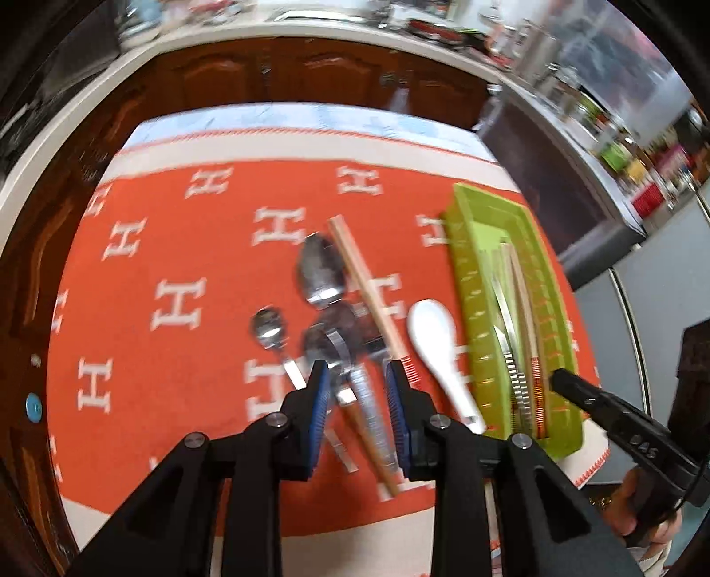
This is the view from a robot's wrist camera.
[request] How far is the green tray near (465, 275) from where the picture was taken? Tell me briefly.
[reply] Close to 254 millimetres.
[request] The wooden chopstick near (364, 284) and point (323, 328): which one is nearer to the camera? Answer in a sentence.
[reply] Point (323, 328) is nearer.
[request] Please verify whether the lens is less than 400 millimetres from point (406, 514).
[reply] Yes
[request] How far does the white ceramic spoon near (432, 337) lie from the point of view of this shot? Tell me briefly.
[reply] Depth: 225 millimetres.
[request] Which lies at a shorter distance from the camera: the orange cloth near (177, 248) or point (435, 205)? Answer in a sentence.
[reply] The orange cloth near (177, 248) is nearer the lens.
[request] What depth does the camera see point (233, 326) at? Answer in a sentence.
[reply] It's 202 millimetres away.
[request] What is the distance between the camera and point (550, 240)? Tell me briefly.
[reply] About 602 millimetres.
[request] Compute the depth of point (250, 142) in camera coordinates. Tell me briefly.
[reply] 295 millimetres or so.
